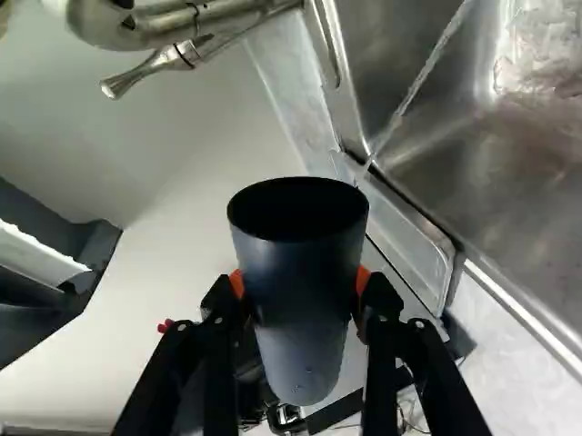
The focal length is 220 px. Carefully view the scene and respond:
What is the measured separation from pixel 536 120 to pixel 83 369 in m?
1.36

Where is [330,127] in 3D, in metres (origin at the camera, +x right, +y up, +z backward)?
(0.066, 0.209, -0.458)

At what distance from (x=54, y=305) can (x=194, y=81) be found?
1.378 feet

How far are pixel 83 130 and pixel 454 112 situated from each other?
2.022ft

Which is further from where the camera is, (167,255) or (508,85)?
(167,255)

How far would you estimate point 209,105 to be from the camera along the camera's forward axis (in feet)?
1.30

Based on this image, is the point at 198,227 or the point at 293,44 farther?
the point at 198,227

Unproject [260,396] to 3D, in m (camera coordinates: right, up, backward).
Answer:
(-0.111, -0.487, -0.619)

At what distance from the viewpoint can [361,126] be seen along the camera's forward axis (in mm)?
349

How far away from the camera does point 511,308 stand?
226 millimetres

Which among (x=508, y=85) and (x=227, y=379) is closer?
(x=227, y=379)

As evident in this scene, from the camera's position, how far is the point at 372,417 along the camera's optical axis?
8.1 centimetres

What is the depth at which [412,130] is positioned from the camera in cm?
35.7

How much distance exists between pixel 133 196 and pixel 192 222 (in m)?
0.13

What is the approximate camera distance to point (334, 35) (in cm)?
26.9

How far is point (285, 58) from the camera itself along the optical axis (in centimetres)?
36.5

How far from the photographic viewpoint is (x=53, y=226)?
1.338ft

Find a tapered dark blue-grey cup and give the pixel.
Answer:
(300, 272)
